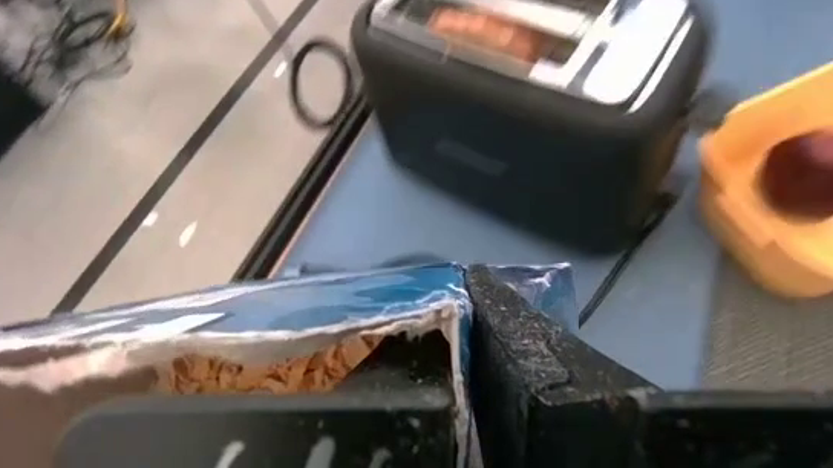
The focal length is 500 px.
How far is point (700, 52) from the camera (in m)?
0.302
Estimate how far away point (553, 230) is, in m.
0.393
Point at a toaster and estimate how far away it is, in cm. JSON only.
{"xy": [530, 52], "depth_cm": 30.9}
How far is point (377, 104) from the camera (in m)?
0.404
